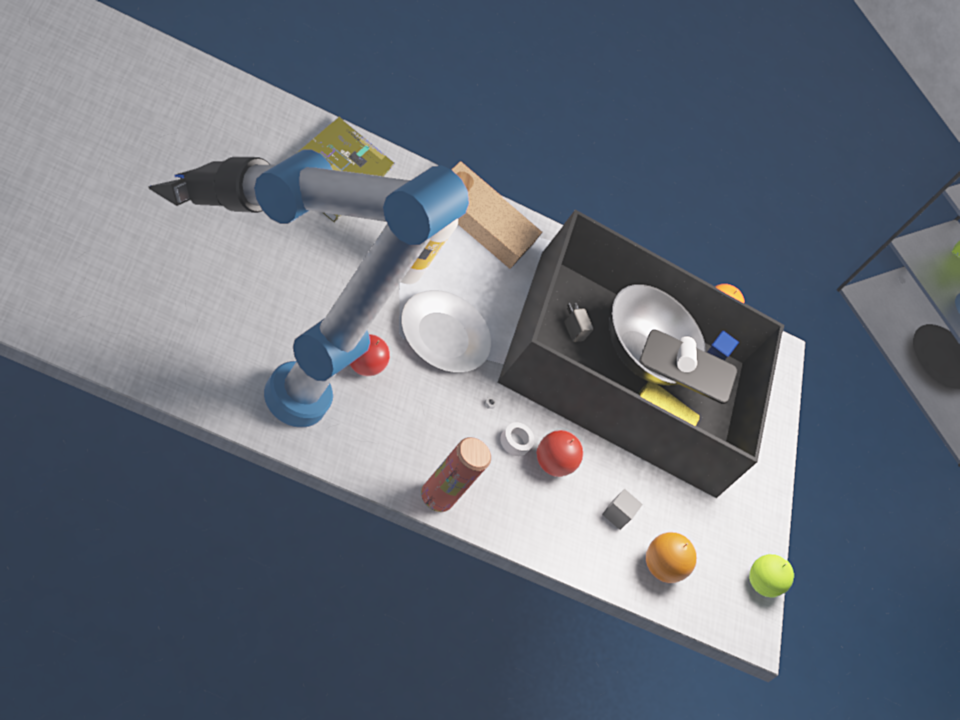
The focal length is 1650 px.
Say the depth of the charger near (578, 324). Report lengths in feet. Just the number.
8.7

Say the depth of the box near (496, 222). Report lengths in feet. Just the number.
8.8

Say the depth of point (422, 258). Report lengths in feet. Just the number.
8.3

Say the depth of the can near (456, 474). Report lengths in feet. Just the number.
7.5

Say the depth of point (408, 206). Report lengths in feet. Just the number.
6.5

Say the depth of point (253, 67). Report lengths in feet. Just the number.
12.9

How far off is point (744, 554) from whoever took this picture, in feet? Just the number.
8.5

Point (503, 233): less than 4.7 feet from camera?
No

